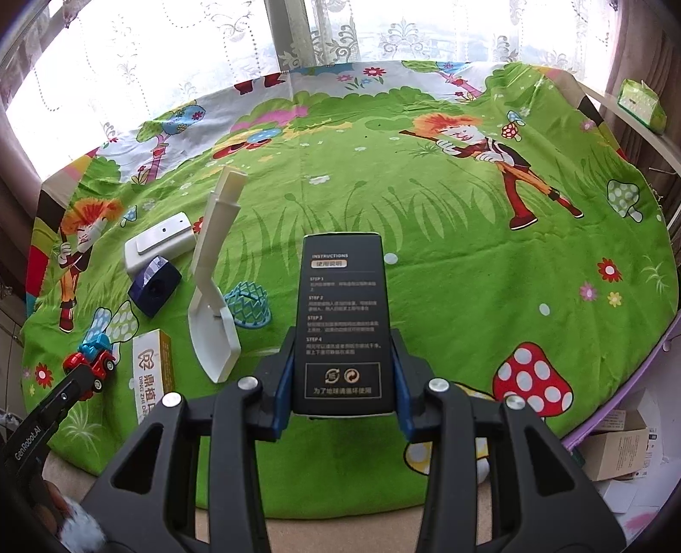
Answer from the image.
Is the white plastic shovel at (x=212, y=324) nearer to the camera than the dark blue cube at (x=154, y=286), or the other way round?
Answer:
Out of the dark blue cube at (x=154, y=286) and the white plastic shovel at (x=212, y=324), closest to the camera is the white plastic shovel.
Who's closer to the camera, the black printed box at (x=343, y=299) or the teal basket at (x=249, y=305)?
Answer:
In the comparison between the black printed box at (x=343, y=299) and the teal basket at (x=249, y=305), the closer to the camera is the black printed box.
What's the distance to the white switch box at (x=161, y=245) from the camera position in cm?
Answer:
The range from the camera to the white switch box at (x=161, y=245) is 20.9 centimetres.
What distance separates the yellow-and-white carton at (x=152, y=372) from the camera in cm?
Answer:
From where the picture was taken, the yellow-and-white carton at (x=152, y=372) is about 14.2 centimetres away.
